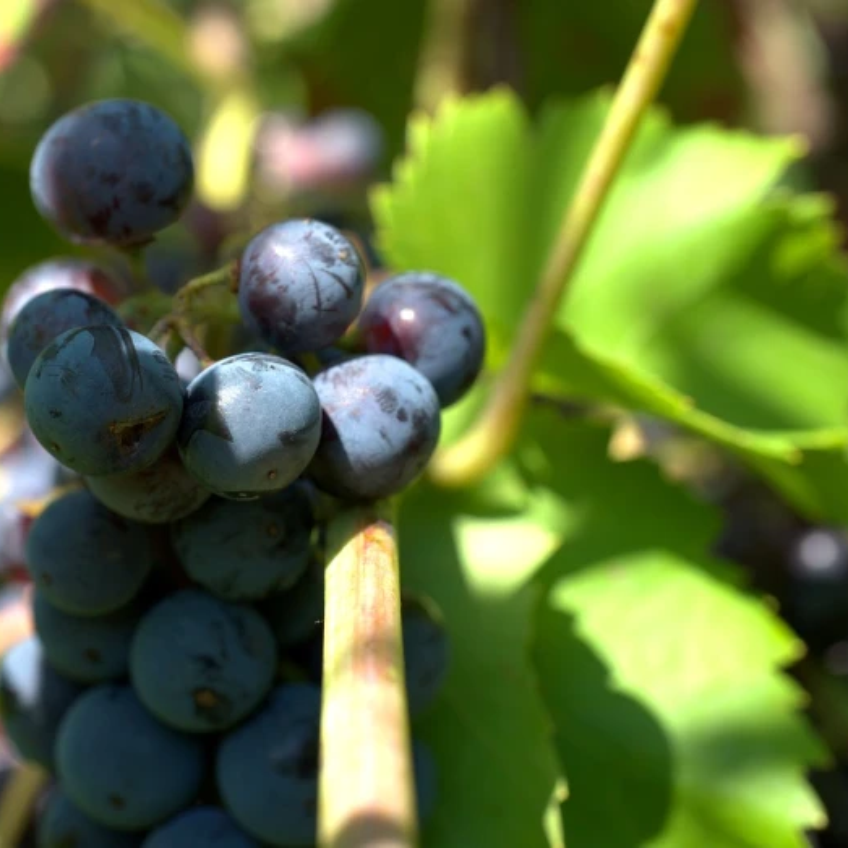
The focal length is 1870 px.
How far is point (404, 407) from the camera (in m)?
0.15
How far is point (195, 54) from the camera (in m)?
0.25
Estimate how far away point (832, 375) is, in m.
0.19
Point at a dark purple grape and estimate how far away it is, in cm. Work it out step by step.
Location: (112, 172)
Endpoints: (31, 187), (190, 159)
Size in the image = √((190 − 31)² + (187 − 159)²) = 161 px
Physical size ≈ 1.4 cm
Distance from the camera = focal length × physical size ÷ size in the image = 1870 × 1.4 ÷ 161 = 16.3 cm
